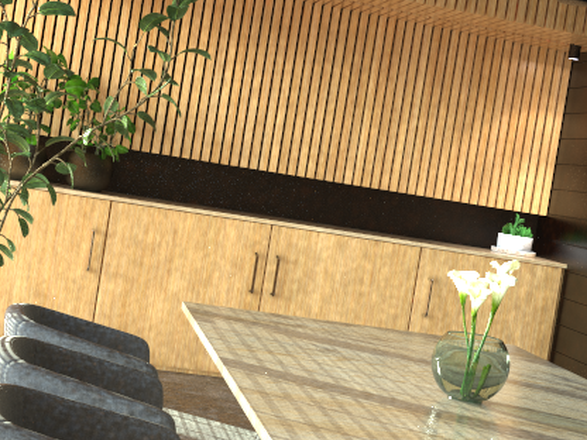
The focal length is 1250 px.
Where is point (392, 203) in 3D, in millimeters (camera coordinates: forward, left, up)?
(10731, -858, 139)

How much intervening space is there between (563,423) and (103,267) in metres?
5.66

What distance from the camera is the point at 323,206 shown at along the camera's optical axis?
10.6 metres

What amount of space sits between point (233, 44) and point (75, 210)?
192 cm

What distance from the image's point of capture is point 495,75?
10.6m

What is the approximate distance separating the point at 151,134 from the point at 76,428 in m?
6.53

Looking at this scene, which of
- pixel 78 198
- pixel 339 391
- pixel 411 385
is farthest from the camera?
pixel 78 198

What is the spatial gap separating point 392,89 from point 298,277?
6.08ft

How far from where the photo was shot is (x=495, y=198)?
10.7 meters

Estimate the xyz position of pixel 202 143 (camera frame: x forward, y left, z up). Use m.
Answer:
(10.43, 0.75, 0.64)

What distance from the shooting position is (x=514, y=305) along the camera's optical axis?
399 inches

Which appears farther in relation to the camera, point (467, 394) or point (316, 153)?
point (316, 153)

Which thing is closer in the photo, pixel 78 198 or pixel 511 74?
pixel 78 198

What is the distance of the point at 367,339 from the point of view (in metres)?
6.02

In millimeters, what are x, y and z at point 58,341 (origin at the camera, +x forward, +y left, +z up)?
(4968, 916, -478)

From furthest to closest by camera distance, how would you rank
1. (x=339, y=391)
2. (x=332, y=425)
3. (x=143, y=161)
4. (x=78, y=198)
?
(x=143, y=161)
(x=78, y=198)
(x=339, y=391)
(x=332, y=425)

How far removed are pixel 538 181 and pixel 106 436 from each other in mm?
7493

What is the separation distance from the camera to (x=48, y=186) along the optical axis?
24.9ft

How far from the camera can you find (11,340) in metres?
4.38

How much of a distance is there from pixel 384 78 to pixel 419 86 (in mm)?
312

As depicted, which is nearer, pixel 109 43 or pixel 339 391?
pixel 339 391

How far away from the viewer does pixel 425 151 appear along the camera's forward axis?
415 inches

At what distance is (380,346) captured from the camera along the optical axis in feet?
19.1
